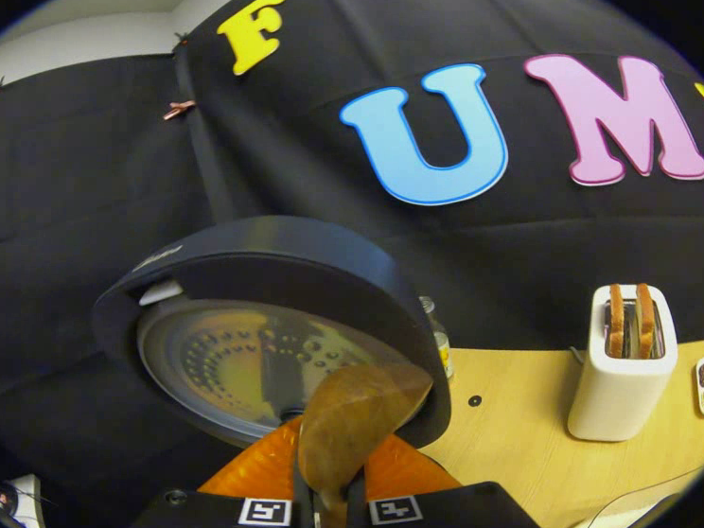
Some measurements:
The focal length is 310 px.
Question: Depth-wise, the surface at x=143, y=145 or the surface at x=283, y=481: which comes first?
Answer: the surface at x=283, y=481

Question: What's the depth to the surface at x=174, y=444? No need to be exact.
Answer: 578 mm

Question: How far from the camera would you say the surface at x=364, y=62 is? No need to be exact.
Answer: 530 mm

